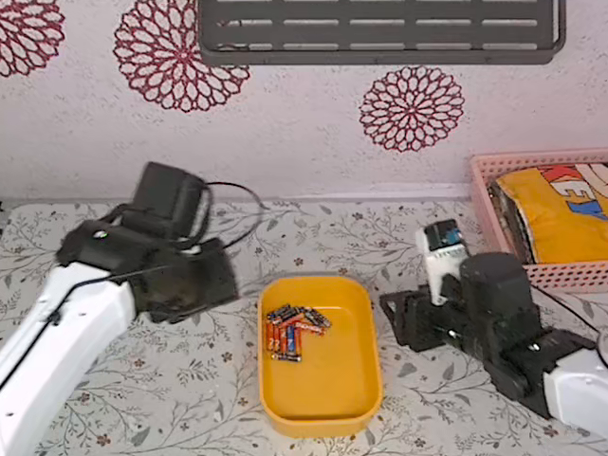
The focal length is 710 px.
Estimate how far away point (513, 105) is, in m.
1.154
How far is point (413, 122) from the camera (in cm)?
117.6
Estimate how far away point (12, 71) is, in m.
1.079
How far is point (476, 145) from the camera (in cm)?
120.3
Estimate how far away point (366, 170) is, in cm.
124.4
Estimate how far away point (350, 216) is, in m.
1.232
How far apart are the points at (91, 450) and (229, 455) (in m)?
0.186
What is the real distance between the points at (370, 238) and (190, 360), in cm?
37.3
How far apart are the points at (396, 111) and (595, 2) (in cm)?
32.6
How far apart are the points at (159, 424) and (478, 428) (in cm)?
43.9
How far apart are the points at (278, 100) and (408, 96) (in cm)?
20.9
